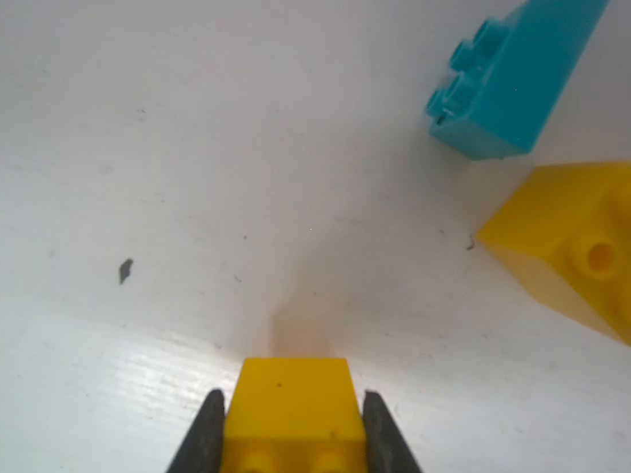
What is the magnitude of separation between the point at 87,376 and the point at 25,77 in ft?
0.315

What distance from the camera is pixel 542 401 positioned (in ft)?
0.477

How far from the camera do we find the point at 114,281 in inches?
5.03

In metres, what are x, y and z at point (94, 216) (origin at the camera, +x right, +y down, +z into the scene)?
(-0.075, -0.007, 0.124)

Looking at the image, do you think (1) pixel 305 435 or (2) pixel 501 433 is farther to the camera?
(2) pixel 501 433

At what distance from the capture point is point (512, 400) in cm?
14.5

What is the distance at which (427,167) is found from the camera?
0.132 meters

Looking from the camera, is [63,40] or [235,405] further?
[63,40]

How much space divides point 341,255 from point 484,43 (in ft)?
0.241

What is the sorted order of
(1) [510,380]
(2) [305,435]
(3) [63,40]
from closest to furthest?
(2) [305,435] → (3) [63,40] → (1) [510,380]

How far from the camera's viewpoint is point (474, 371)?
143 millimetres

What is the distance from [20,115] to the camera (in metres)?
0.118

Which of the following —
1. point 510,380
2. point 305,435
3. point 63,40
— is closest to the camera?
point 305,435

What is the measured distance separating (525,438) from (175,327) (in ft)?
0.416

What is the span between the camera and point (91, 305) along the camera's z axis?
0.128 meters

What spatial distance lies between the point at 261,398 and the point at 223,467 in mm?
16

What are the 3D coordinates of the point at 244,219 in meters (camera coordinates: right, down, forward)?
(-0.024, -0.006, 0.129)

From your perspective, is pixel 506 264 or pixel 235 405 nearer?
pixel 235 405

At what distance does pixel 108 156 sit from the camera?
12.2 centimetres

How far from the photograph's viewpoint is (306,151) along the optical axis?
127 mm

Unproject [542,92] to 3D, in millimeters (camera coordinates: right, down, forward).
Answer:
(60, -36, 104)
